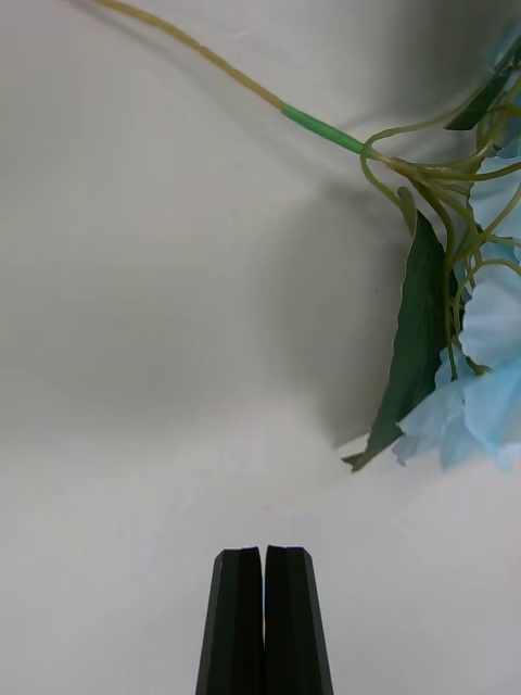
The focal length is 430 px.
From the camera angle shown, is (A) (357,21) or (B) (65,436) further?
(B) (65,436)

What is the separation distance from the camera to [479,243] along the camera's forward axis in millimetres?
136

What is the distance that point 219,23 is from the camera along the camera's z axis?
5.77 inches

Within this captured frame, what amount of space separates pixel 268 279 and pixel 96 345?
2.86 inches

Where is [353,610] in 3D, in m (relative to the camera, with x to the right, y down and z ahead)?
(0.047, 0.125, 0.202)

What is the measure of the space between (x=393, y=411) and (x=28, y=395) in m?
0.143

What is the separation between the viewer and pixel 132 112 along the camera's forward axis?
0.496 feet

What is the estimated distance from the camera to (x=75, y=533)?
0.185 m

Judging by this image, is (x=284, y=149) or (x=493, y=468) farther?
(x=493, y=468)

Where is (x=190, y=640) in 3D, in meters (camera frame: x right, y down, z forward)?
(-0.031, 0.138, 0.201)

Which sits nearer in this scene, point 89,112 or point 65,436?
point 89,112

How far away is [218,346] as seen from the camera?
0.171 m

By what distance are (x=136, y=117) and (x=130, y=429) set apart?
119 millimetres

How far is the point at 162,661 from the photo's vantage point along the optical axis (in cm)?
20.2

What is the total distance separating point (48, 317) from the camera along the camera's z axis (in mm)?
165

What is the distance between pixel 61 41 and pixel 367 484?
207mm

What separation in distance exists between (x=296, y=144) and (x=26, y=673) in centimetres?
26.4

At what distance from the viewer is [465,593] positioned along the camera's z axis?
0.203 m

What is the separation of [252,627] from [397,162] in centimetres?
14.1

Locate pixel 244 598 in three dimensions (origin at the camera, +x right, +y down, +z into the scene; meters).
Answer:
(-0.002, 0.054, 0.091)

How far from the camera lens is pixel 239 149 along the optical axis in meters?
0.156
